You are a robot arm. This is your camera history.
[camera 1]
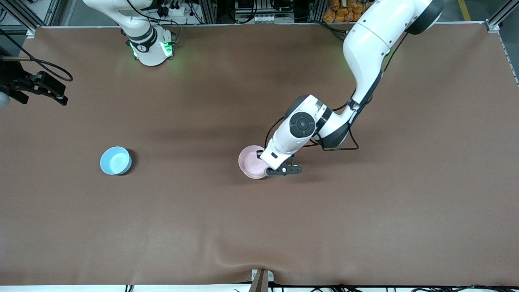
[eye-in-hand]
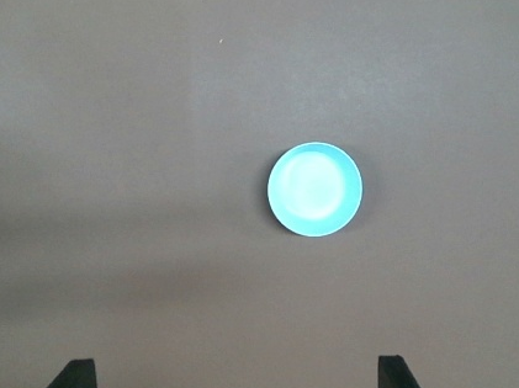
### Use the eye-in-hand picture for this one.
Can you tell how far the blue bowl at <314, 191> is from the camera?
64.5 centimeters

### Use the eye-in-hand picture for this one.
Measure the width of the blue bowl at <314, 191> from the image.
12.5 centimeters

